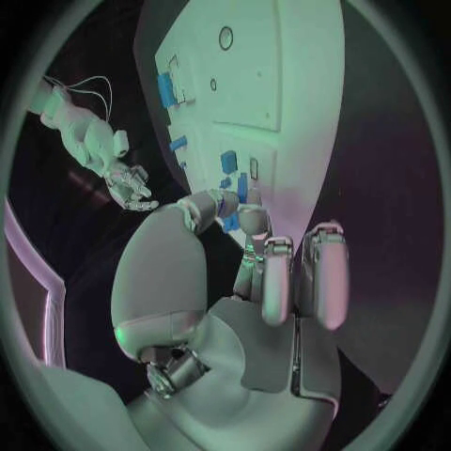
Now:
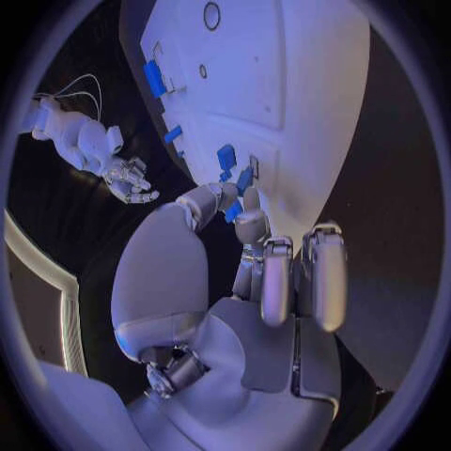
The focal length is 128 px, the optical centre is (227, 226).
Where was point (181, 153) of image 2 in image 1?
[183, 164]
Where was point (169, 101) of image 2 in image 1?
[177, 113]
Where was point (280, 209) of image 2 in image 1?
[277, 210]
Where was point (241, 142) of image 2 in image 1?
[242, 148]
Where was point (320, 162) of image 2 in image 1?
[312, 156]
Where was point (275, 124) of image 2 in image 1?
[273, 126]
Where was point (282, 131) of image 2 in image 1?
[279, 132]
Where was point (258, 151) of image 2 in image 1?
[258, 153]
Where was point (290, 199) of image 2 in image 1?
[287, 197]
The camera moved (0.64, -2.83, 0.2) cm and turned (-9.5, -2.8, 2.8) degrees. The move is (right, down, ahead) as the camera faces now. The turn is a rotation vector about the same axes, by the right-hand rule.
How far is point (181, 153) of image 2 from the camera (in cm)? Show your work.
In image 1: (183, 164)
Lens distortion: too large to triangulate
Depth by eye: about 28.5 cm
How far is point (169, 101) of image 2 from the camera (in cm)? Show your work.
In image 1: (177, 113)
Lens distortion: too large to triangulate
Depth by eye: about 20.2 cm
